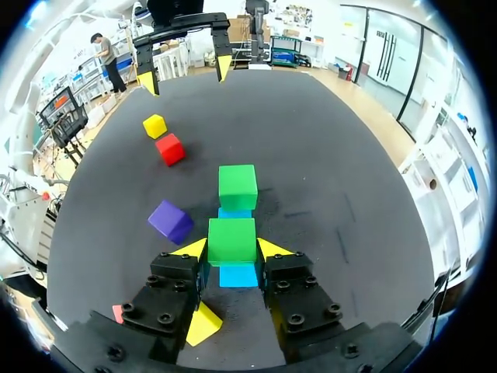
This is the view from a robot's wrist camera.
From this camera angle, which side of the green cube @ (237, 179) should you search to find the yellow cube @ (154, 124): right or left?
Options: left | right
left
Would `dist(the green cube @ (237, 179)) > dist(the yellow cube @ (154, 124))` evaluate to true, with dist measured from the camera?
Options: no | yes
no
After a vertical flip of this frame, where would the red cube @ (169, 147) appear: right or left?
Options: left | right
left
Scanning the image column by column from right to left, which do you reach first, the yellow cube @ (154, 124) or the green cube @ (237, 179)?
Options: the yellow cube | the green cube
the green cube
